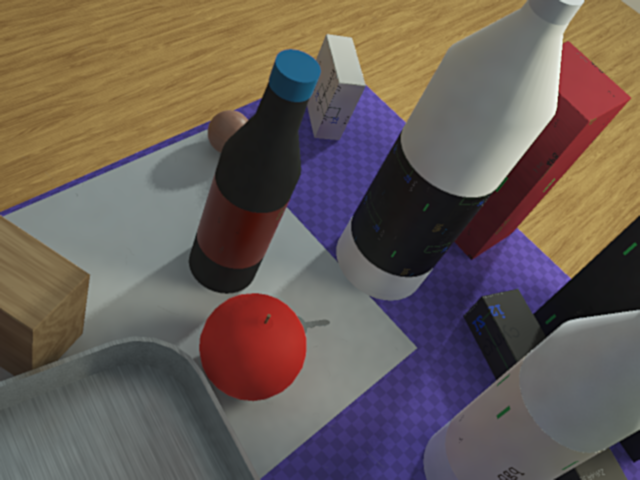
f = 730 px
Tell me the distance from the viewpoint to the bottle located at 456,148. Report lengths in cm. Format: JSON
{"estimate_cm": 51.9}
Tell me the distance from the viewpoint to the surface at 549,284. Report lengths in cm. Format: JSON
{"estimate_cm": 74.9}
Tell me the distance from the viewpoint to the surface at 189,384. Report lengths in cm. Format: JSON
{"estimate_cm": 54.7}
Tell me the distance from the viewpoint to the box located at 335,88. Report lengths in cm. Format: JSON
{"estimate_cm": 71.3}
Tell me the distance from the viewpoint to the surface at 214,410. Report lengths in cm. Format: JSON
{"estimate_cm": 52.1}
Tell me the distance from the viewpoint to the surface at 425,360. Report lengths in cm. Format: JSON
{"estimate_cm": 64.7}
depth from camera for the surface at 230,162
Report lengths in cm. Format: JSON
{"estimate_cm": 51.4}
